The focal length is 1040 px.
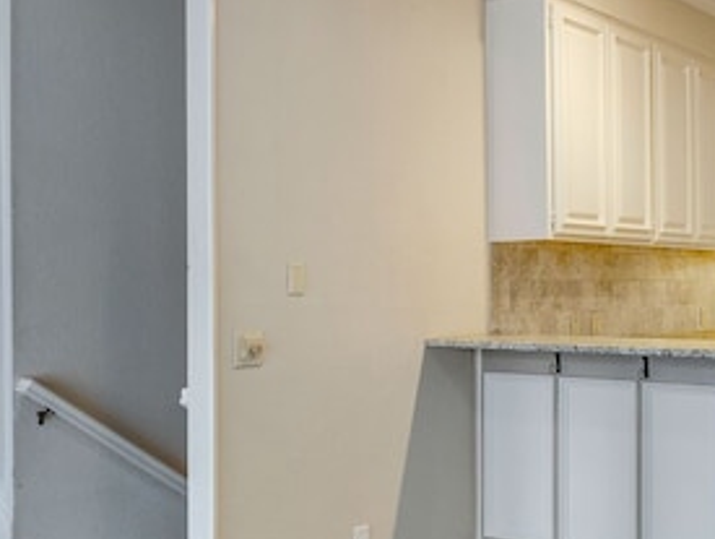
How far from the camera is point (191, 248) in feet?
11.5

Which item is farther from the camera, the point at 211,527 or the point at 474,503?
the point at 474,503

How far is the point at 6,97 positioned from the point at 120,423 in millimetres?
1412

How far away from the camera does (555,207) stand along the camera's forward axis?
13.8ft

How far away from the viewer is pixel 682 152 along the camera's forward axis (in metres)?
4.99

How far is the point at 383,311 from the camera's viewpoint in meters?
3.96

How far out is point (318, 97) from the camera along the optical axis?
3.73 metres

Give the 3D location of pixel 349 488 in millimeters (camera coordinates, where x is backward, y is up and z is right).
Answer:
(-3838, -795, -19)

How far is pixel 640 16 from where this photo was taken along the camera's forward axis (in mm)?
4698

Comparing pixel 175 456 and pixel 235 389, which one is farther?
pixel 175 456

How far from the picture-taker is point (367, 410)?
390 cm

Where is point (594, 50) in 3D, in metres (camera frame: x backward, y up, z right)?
(-4.43, 0.96, 1.03)

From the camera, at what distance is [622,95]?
4.57 metres

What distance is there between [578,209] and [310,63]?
1332 mm

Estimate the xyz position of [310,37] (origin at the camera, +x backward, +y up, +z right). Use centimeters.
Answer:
(-371, 81, -15)

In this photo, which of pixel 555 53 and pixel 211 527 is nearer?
pixel 211 527

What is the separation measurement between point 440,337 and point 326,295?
644mm

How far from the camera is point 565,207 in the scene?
14.0 feet

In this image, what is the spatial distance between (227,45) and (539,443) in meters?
1.94

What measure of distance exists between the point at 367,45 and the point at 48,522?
89.7 inches

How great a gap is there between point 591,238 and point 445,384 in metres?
0.91
